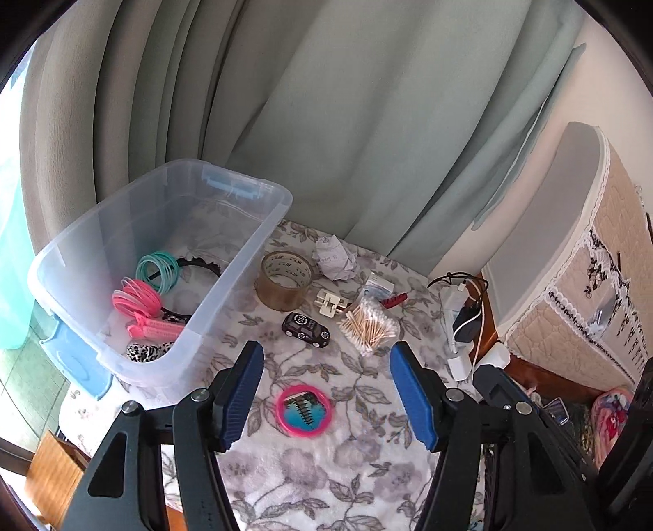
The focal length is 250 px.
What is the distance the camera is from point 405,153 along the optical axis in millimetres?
398

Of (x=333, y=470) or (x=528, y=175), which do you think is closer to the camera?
(x=333, y=470)

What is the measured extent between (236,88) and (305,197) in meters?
0.269

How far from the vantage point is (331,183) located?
0.477m

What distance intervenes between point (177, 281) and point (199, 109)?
12.54 inches

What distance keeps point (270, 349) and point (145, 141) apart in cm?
38.0

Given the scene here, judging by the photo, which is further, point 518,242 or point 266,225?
point 518,242

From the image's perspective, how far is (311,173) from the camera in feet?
1.525

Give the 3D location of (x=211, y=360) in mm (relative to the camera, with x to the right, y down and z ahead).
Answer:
(-150, 122, 286)

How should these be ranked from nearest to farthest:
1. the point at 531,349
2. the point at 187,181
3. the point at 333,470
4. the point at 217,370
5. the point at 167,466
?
the point at 167,466 < the point at 333,470 < the point at 217,370 < the point at 187,181 < the point at 531,349

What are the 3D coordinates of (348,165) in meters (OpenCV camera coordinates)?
(0.042, -0.191, 0.453)

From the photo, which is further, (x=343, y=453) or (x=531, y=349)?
(x=531, y=349)

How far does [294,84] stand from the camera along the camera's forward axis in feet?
1.111

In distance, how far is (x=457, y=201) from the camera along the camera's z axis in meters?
0.435

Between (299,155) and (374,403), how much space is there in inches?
17.31

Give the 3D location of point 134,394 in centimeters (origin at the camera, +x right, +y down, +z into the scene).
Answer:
(-23.3, 15.2, 20.8)

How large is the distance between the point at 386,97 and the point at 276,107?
0.191 meters

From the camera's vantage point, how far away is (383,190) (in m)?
0.453

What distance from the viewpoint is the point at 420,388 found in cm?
7.7

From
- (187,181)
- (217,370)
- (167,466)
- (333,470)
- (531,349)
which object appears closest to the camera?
(167,466)

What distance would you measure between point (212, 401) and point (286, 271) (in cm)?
37.4

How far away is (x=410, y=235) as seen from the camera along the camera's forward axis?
1.710ft

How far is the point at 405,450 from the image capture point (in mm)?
266
